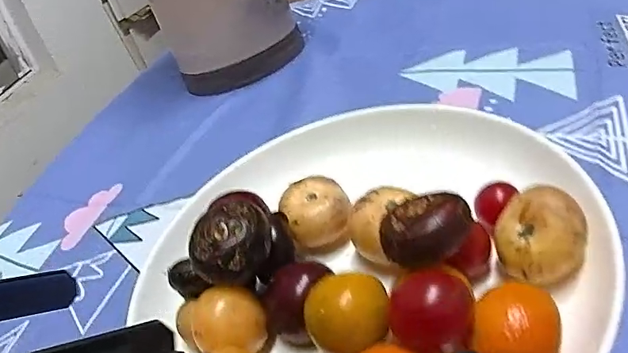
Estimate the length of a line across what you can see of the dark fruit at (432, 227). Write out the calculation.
True size ≈ 4.1 cm
Opposite edges: (381, 245), (471, 215)
Apparent size = √((471 - 381)² + (245 - 215)²) = 95 px
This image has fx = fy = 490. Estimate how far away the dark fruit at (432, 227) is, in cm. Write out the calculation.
Distance = focal length × true size / apparent size = 490 × 4.1 / 95 = 21.1 cm
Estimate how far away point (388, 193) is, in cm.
25.6
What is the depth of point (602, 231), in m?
0.203
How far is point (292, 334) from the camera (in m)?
0.231
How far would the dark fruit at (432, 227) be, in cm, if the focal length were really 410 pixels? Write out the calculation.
Distance = focal length × true size / apparent size = 410 × 4.1 / 95 = 17.7 cm
